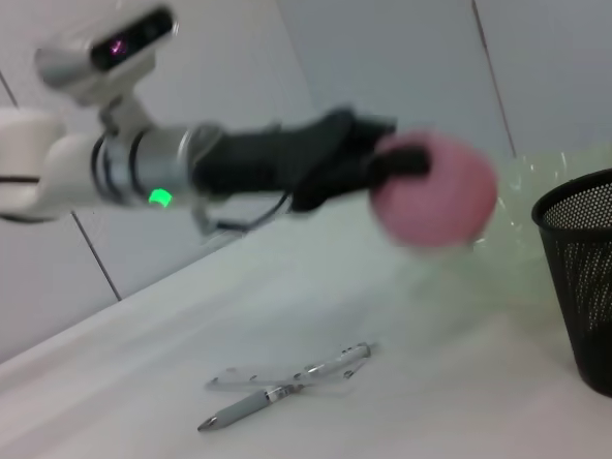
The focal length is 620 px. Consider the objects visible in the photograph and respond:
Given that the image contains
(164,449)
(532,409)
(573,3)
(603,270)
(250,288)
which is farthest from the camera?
(250,288)

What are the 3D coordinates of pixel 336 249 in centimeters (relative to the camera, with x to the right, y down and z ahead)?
(3.6, 2.4, 73.1)

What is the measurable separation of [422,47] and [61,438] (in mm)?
536

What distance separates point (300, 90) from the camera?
3.156 ft

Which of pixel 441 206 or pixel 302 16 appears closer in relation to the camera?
pixel 441 206

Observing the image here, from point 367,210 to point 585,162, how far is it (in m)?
0.322

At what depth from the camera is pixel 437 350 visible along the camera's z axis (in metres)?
0.448

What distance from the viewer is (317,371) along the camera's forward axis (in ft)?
1.534

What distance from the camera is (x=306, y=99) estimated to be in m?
0.969

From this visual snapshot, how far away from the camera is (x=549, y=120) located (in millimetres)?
600

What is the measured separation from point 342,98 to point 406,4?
0.726 ft

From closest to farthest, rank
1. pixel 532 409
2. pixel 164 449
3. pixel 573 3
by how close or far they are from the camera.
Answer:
pixel 532 409 < pixel 164 449 < pixel 573 3

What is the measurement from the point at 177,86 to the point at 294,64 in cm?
18.6

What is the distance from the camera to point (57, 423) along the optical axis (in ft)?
1.862

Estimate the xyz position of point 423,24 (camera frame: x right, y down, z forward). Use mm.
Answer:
(128, -224, 686)

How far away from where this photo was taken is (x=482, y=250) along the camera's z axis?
564 mm

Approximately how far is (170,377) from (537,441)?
34.3 centimetres

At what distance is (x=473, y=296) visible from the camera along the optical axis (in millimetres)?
504

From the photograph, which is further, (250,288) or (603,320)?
(250,288)

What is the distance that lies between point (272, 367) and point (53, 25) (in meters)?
0.539

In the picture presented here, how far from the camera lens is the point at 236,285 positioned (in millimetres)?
741

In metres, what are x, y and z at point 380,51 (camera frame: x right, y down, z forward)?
(0.092, -0.219, 0.771)

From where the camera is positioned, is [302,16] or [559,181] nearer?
[559,181]
